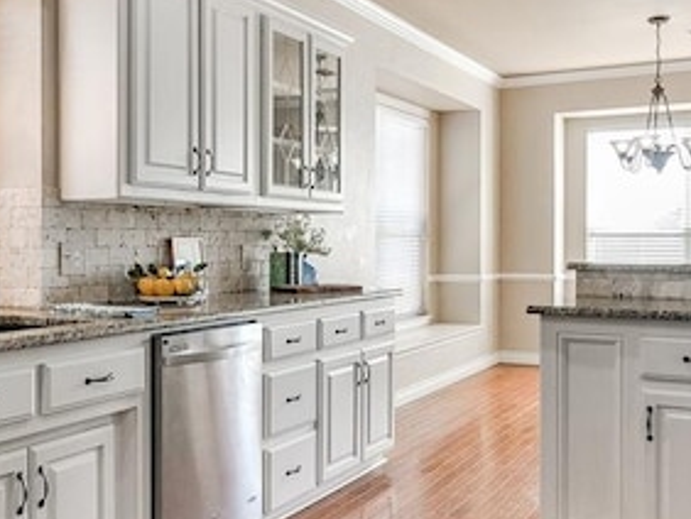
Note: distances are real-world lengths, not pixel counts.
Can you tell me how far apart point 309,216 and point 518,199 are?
3540 mm

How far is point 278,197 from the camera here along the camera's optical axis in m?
4.04

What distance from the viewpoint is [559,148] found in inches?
311

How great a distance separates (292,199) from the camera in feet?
13.6

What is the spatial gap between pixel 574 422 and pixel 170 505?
1396 millimetres

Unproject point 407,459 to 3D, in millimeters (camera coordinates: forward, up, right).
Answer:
(4612, -1057, 333)

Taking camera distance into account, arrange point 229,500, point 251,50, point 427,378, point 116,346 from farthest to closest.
1. point 427,378
2. point 251,50
3. point 229,500
4. point 116,346

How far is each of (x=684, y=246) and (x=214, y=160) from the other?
5318 millimetres

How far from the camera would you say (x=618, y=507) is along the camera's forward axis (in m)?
2.94

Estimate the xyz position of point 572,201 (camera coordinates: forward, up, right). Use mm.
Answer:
(8028, 538, 2109)

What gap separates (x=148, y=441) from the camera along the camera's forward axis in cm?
277

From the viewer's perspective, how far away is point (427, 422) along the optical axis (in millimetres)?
5539

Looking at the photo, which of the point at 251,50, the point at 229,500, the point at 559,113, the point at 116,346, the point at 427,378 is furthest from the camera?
the point at 559,113

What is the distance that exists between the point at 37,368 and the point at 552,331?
1.71m

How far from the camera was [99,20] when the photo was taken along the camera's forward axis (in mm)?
3115

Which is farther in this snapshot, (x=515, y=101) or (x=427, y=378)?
(x=515, y=101)

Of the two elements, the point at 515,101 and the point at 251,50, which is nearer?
the point at 251,50

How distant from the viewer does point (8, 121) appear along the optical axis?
321 centimetres

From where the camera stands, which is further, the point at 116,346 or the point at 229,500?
the point at 229,500

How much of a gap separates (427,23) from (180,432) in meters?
4.01

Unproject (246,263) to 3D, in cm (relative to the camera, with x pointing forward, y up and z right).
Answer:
(442, -2, -50)

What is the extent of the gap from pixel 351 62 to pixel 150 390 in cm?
320

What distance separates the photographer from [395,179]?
23.2 ft
